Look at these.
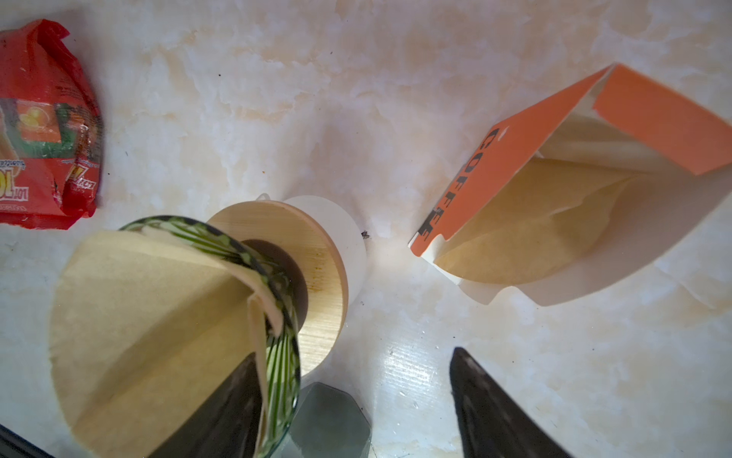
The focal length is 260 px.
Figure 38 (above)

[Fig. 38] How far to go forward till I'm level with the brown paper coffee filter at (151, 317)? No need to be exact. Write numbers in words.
Twenty millimetres
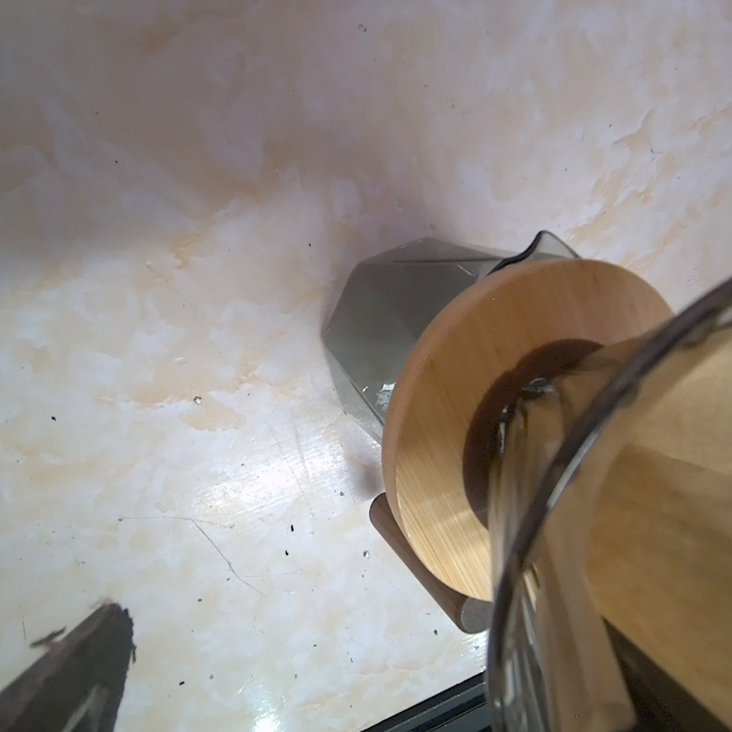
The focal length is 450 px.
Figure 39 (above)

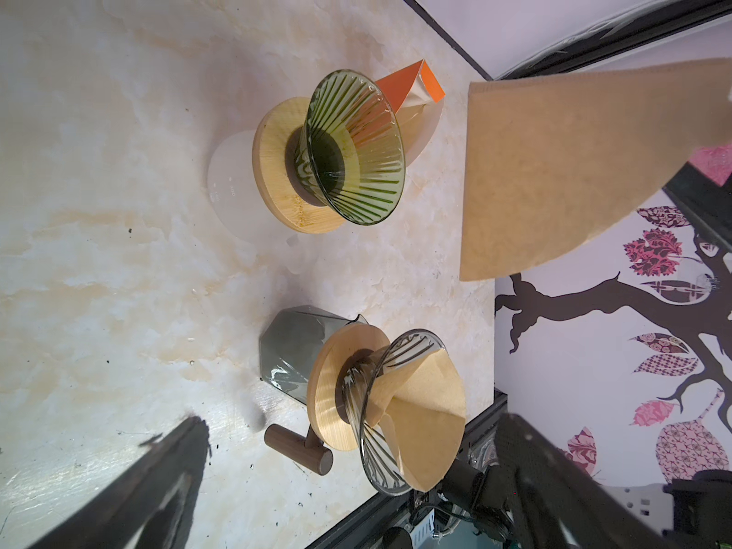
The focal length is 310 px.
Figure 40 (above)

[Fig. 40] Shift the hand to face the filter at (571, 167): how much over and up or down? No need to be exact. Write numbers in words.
Right by one hundred two millimetres; up by sixty-one millimetres
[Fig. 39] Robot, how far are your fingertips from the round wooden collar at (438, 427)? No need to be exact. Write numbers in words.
Fifty-four millimetres
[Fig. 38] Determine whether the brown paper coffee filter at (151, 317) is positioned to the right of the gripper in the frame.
No
